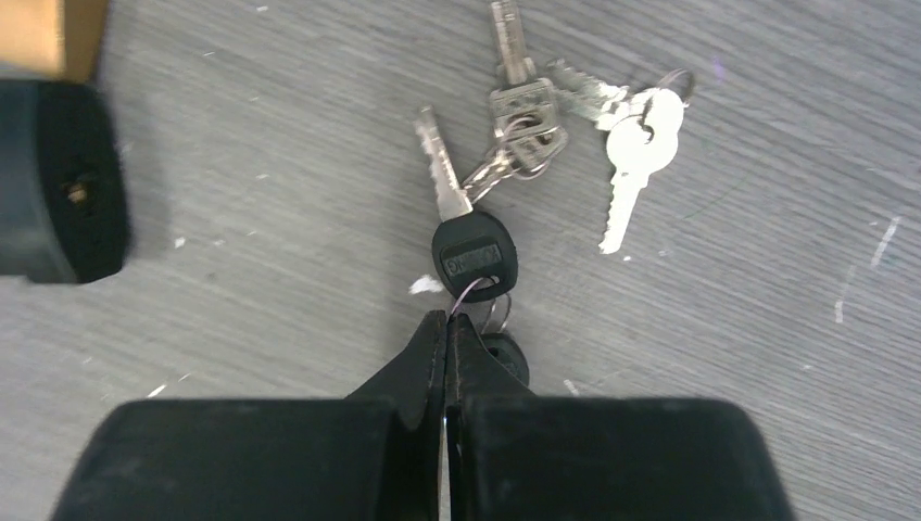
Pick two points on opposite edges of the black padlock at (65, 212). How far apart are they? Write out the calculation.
True span ≈ 5.5 cm
Edge pixels: (65, 83), (65, 282)
Apparent span = 282 − 83 = 199 px
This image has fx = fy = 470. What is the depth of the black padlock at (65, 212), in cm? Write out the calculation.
Distance = focal length × true span ÷ apparent span = 470 × 5.5 ÷ 199 = 13.0 cm
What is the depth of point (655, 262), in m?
0.157
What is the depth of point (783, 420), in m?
0.172
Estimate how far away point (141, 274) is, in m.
0.158
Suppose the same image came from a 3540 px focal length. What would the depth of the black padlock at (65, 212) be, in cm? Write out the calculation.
Distance = focal length × true span ÷ apparent span = 3540 × 5.5 ÷ 199 = 97.8 cm
